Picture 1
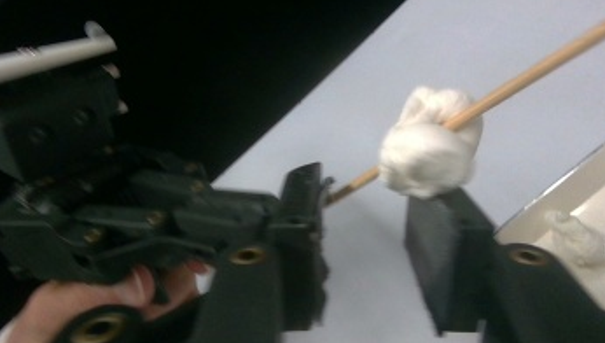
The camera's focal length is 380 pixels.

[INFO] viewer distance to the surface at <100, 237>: 0.139 m.
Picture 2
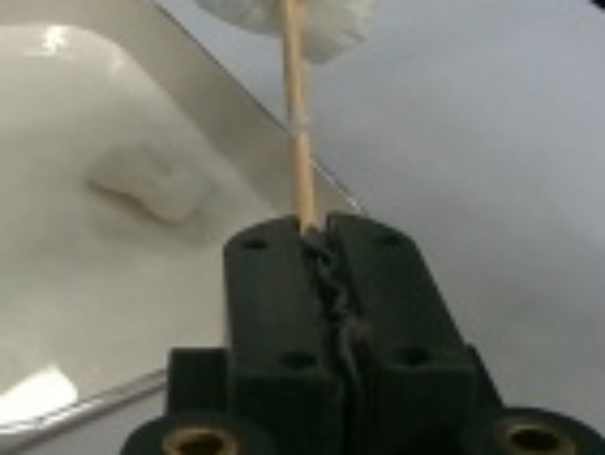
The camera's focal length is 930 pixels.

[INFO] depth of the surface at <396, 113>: 0.359 m.
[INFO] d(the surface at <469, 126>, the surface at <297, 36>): 0.238 m.
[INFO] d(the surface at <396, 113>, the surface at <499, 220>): 0.059 m.
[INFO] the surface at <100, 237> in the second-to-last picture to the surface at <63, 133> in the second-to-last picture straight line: 0.049 m.
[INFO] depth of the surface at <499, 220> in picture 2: 0.332 m.
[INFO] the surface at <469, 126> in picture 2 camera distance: 0.376 m.
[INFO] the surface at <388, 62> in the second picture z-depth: 0.386 m.
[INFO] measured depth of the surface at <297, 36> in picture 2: 0.147 m.
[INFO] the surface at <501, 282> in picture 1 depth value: 0.065 m.
